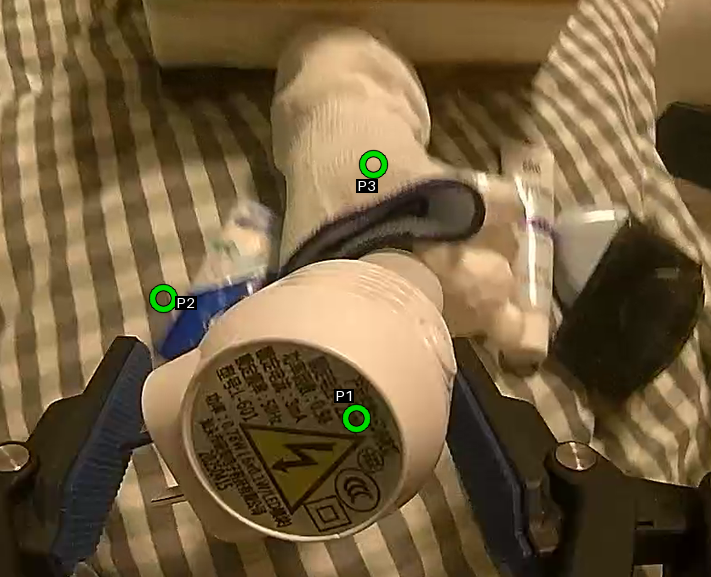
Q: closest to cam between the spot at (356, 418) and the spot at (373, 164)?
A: The spot at (356, 418) sits closer.
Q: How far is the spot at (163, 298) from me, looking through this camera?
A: I'd estimate 20.5 cm.
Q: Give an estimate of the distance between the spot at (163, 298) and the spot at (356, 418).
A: Around 13.9 cm.
